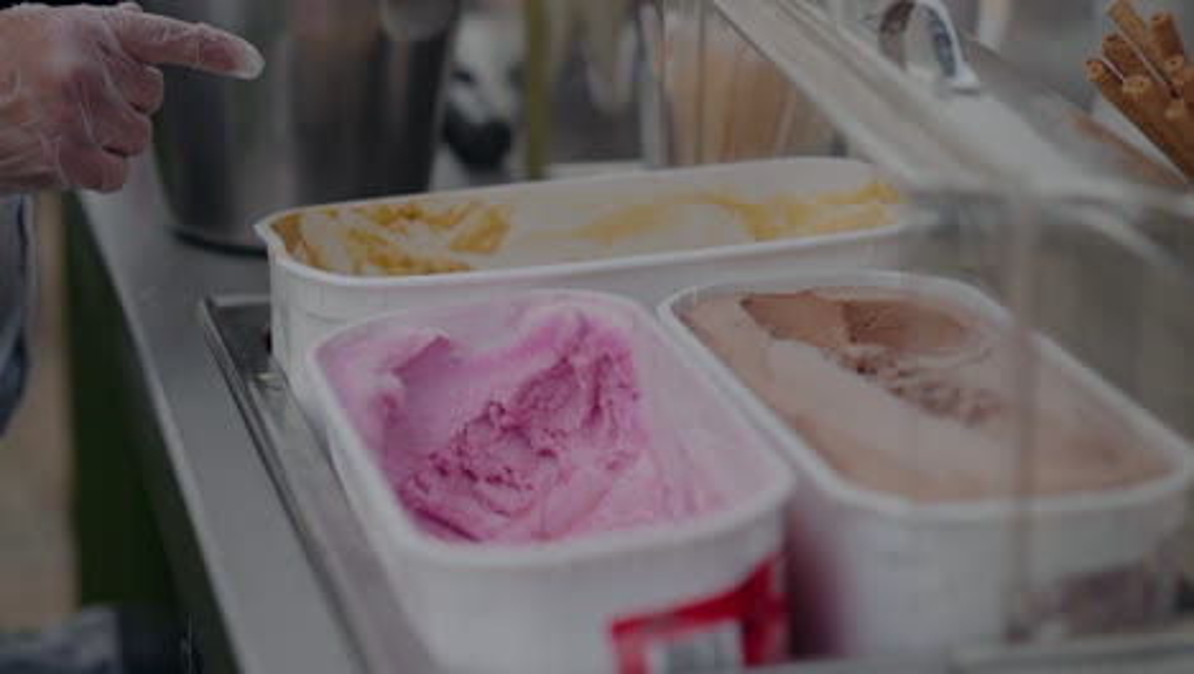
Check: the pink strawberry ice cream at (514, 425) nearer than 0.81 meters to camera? Nope
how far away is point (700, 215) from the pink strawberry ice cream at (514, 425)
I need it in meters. 0.24
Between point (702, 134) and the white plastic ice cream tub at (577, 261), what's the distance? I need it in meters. 0.15
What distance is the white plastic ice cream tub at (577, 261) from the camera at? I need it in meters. 1.41
